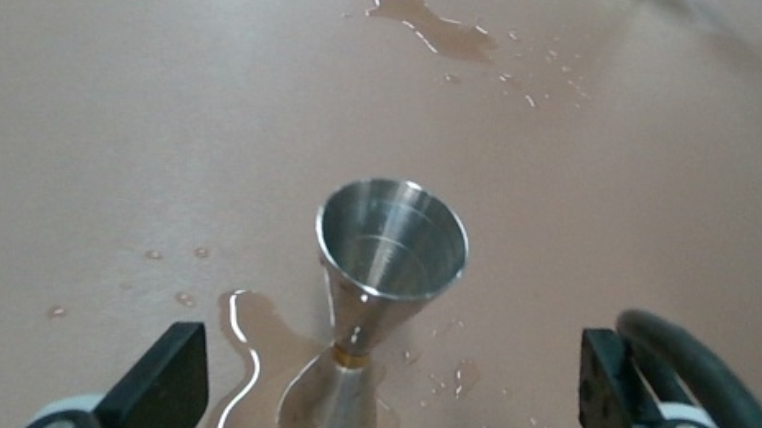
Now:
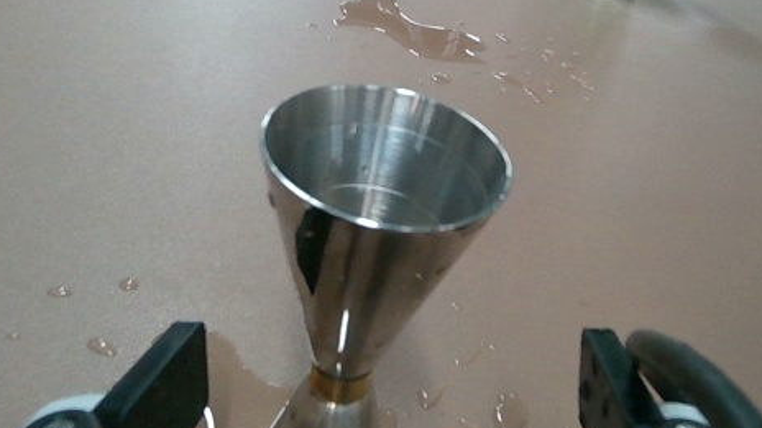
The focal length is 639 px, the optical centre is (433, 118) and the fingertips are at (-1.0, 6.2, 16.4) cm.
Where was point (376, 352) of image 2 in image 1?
[375, 345]
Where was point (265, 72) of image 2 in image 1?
[304, 64]
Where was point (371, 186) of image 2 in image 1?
[384, 238]
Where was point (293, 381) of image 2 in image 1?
[318, 338]
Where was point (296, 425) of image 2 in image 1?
[321, 377]
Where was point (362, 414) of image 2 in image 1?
[363, 373]
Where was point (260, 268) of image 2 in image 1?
[295, 244]
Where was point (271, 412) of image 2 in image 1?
[302, 359]
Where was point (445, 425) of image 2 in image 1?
[419, 378]
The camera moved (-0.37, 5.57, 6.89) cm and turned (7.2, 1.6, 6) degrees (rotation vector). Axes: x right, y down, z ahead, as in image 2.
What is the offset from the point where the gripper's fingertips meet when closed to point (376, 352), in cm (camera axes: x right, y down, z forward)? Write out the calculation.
Match in image 1: (375, 345)
Lens distortion: small
Without the rotation = (375, 345) rotated by (-7.2, -1.6, -6) degrees = (383, 447)
Parallax in y = 447 − 352 = 95 px
Pixels from centre = 447 − 118 = 329 px
Depth = (focal length × move down − pixels from centre × move ahead) / parallax = (639 × 5.57 − 329 × 6.89) / 95 = (3559.23 − 2266.81) / 95 = 1292.42 / 95 = 13.6 cm
Right of the camera = (x − centre x) × depth / focal length = (376 − 433) × 13.6 / 639 = -1.2 cm
Down from the camera = (y − centre y) × depth / focal length = (352 − 118) × 13.6 / 639 = 5.0 cm
Offset = (right, down, depth) − fingertips = (-1.2, 5.0, 13.6) − (-1.0, 6.2, 16.4) = (-0.2, -1.2, -2.8) cm
Is that point where the fingertips would close? maybe
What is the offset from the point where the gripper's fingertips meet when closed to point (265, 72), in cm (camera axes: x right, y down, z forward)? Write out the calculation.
Match in image 1: (304, 64)
Lens distortion: small
Without the rotation = (304, 64) rotated by (-7.2, -1.6, -6) degrees = (285, 159)
Parallax in y = 159 − 72 = 87 px
Pixels from centre = 159 − 118 = 41 px
Depth = (focal length × move down − pixels from centre × move ahead) / parallax = (639 × 5.57 − 41 × 6.89) / 87 = (3559.23 − 282.49) / 87 = 3276.74 / 87 = 37.7 cm
Right of the camera = (x − centre x) × depth / focal length = (265 − 433) × 37.7 / 639 = -9.9 cm
Down from the camera = (y − centre y) × depth / focal length = (72 − 118) × 37.7 / 639 = -2.7 cm
Offset = (right, down, depth) − fingertips = (-9.9, -2.7, 37.7) − (-1.0, 6.2, 16.4) = (-8.9, -8.9, 21.3) cm
Is that point where the fingertips would close? no
